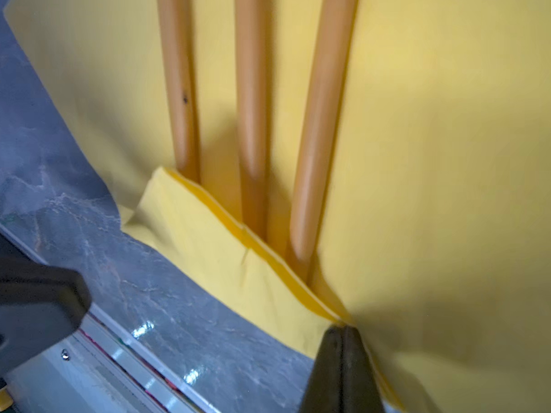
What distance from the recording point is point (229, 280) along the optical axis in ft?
0.378

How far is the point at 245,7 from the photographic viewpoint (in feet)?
0.246

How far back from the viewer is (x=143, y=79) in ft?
0.378

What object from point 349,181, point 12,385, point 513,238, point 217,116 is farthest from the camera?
point 12,385

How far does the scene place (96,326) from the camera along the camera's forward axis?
256mm

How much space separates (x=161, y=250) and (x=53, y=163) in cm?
10.8

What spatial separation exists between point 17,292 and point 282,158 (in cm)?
7.9

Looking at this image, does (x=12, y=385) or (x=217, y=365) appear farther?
(x=12, y=385)

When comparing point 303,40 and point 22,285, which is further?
point 22,285

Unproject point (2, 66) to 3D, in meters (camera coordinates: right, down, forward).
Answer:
(-0.150, -0.076, 0.202)

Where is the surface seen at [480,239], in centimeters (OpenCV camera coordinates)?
(4.5, 0.7, 6.1)

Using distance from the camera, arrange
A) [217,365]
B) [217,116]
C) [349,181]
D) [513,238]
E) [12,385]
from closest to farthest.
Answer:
[513,238] → [349,181] → [217,116] → [217,365] → [12,385]

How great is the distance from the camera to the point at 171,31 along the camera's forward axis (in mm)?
95

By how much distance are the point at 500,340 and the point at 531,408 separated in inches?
0.73

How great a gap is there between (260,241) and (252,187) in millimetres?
16

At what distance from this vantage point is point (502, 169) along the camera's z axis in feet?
0.175

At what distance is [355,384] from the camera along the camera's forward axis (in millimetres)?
72

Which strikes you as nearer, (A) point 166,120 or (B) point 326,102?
(B) point 326,102

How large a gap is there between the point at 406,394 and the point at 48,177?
0.223m

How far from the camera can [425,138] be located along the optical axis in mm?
61

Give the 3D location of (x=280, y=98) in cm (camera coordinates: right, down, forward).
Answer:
(0.2, -2.7, 8.2)

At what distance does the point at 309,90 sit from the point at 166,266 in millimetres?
116

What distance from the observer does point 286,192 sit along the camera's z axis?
3.62 inches
